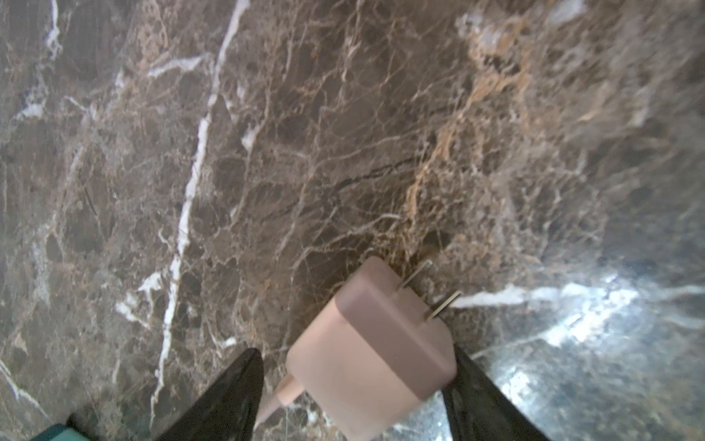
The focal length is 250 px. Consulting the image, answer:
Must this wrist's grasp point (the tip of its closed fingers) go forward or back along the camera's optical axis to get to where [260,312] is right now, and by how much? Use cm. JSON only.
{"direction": "forward", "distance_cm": 2.4}

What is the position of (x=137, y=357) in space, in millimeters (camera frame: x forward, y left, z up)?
(146, 127, -77)

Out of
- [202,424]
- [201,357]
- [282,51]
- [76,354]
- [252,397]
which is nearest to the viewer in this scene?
[202,424]

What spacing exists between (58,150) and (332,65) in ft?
0.565

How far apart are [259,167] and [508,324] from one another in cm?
11.6

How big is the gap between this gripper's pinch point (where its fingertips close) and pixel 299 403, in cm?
4.7

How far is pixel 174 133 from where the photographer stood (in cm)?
12.1

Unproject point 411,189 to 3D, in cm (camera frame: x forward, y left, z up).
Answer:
(9.4, -2.3, 1.0)

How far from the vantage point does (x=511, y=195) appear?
0.279ft

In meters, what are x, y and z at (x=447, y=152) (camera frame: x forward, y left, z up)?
(0.089, -0.034, 0.022)

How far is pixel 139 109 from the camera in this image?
0.125 meters

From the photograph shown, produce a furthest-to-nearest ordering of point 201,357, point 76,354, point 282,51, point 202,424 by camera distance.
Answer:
point 76,354 → point 201,357 → point 282,51 → point 202,424

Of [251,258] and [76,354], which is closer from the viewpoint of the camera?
[251,258]

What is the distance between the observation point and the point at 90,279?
0.491 feet

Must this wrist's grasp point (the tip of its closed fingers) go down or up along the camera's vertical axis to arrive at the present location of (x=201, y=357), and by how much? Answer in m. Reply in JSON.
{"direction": "down", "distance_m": 0.019}

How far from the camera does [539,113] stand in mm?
80

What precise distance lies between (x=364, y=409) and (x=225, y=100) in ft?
0.420

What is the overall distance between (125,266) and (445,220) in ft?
0.568

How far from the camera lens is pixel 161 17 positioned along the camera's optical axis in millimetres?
116

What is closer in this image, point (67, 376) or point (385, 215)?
point (385, 215)

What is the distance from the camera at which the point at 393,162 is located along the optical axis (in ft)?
0.310

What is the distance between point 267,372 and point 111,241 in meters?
0.115

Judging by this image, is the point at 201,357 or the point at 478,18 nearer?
the point at 478,18

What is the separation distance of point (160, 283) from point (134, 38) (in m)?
0.117

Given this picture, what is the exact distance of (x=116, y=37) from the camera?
0.124m

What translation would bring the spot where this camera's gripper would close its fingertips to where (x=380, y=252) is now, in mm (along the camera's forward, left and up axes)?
(6, -12, 38)

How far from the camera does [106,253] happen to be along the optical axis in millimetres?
144
